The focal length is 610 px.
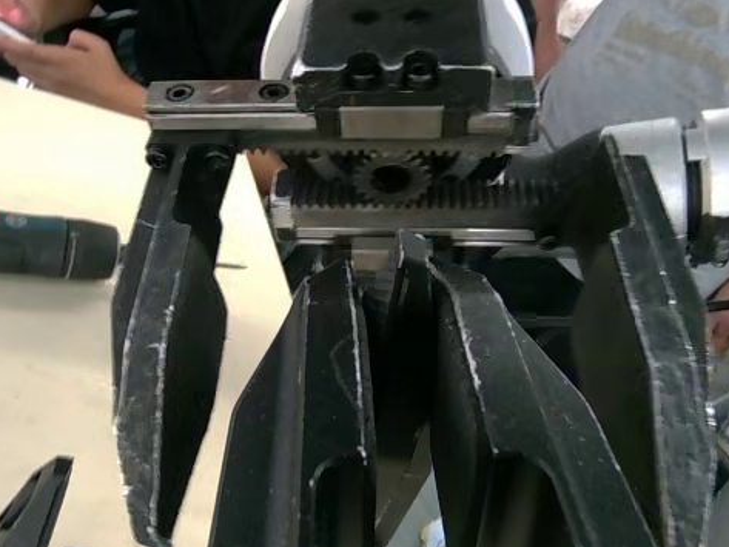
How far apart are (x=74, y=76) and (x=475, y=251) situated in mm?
806

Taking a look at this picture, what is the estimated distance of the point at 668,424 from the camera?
0.264 ft

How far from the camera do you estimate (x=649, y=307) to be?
9.2 cm

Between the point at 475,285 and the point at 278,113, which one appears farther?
the point at 278,113

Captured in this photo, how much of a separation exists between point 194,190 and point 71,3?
39.48 inches

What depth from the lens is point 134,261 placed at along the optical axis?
0.101 meters

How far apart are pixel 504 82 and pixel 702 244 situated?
0.541ft

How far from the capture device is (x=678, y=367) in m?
0.084

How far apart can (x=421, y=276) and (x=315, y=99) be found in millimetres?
47

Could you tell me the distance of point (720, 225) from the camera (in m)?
0.233

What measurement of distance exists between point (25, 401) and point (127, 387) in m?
0.256

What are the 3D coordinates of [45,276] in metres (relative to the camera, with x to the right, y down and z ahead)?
(-0.196, 0.002, 0.366)

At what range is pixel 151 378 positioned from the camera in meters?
0.085

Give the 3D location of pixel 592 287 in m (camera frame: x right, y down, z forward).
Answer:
(0.039, 0.002, 0.108)

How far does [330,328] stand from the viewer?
7.0 cm

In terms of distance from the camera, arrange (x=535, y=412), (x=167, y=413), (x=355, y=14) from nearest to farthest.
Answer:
(x=535, y=412) → (x=167, y=413) → (x=355, y=14)

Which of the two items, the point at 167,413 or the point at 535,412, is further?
the point at 167,413

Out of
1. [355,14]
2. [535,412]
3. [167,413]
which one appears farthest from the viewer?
[355,14]

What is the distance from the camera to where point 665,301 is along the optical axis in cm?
9.3

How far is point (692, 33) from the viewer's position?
2.505ft

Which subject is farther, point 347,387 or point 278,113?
point 278,113

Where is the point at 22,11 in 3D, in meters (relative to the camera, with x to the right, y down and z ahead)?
(-0.457, -0.350, 0.776)
